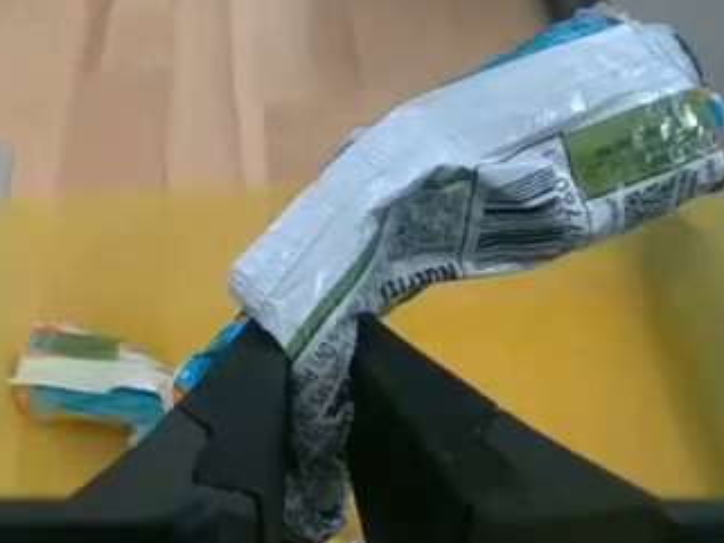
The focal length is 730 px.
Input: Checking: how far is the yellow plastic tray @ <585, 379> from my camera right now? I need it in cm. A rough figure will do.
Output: Roughly 28 centimetres from the viewpoint.
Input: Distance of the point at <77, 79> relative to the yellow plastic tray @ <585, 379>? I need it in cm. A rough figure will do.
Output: Somewhere around 26 centimetres.
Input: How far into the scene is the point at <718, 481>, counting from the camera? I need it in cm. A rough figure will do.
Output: About 26 centimetres from the camera.
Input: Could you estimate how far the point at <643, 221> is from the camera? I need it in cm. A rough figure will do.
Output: The point at <643, 221> sits about 11 centimetres away.
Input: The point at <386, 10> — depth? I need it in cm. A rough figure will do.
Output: I'd say 38 centimetres.
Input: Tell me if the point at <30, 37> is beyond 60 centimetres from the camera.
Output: No
